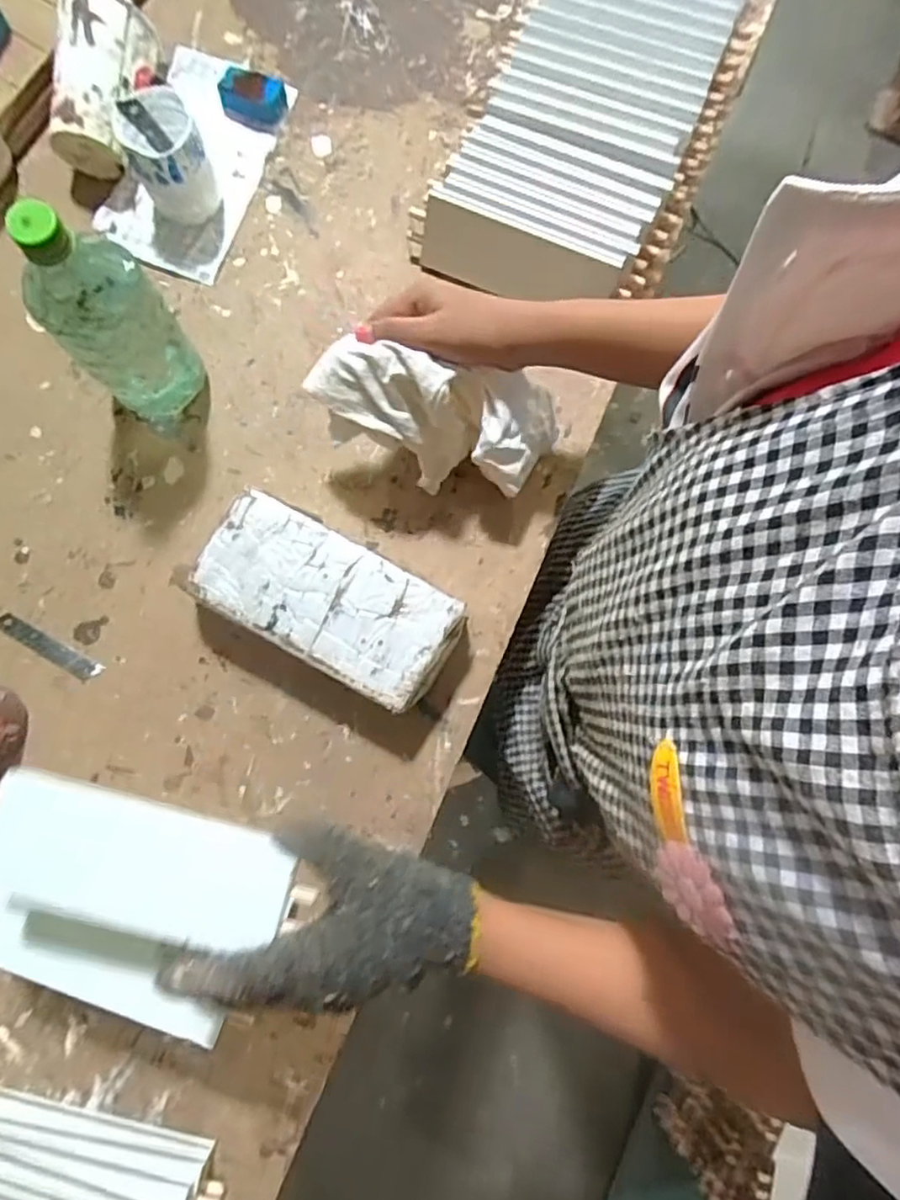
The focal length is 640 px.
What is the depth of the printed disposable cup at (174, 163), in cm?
58.2
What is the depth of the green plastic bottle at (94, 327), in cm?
48.9
